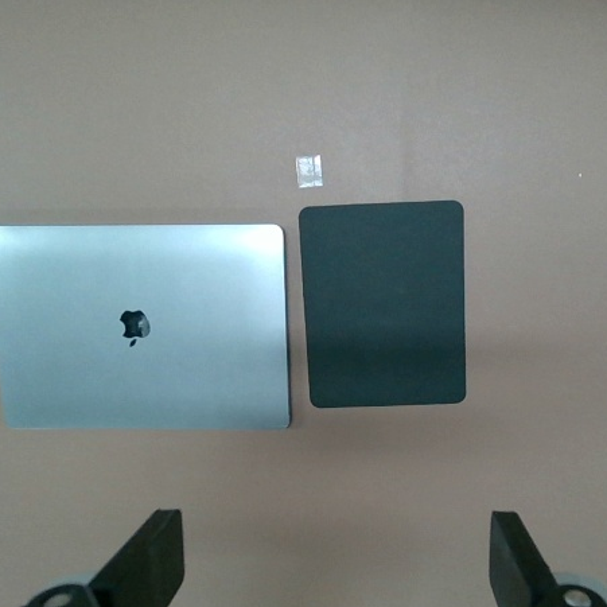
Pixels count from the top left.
Tool tip moves 6.3 in along its heading. Still short of the silver laptop at <128, 326> afterwards? Answer yes or no.
=> yes
From the wrist cam's point of view, where is the silver laptop at <128, 326> relative to the gripper's aim, horizontally and vertically? Measure in inches.
=> left by 9.3 in; up by 1.2 in
